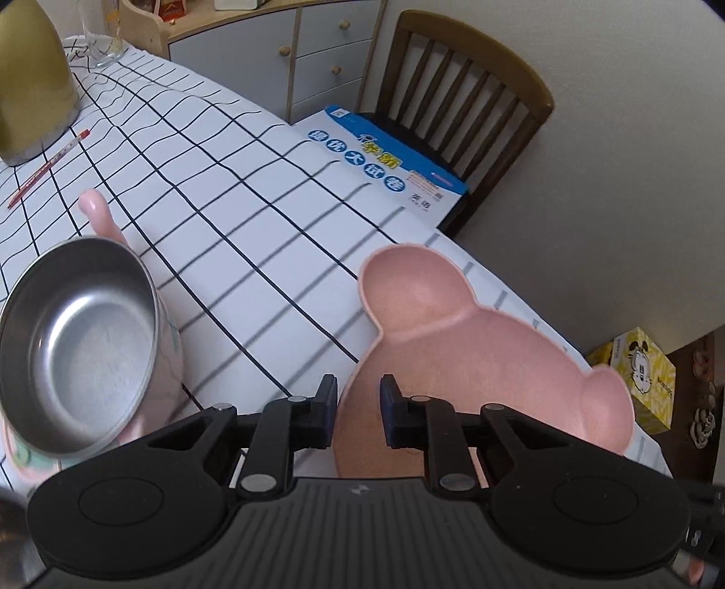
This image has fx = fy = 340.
Question: The spot at pixel [240, 205] further away than the grey cabinet located at [295, 59]?
Answer: No

Question: Camera distance of the yellow tissue box located at [643, 376] (millimeters)? Reply in plain English.
Answer: I'd say 672 millimeters.

Question: whats closer to the camera the spot at pixel [492, 289] or the spot at pixel [410, 269]
Reply in plain English.
Answer: The spot at pixel [410, 269] is closer.

Question: Camera-to-spot at pixel [381, 221] range (millimeters)? Reply in plain English.
Answer: Its depth is about 271 millimeters.

Question: In this picture, how far from the camera is the spot at pixel [456, 257] (millimeters)? Reply in plain English.
Answer: Its depth is about 270 millimeters.

Question: How far off is the spot at pixel [103, 358] from whoever took this picture (millimeters)? Reply in plain English.
Answer: It's about 157 millimeters away.

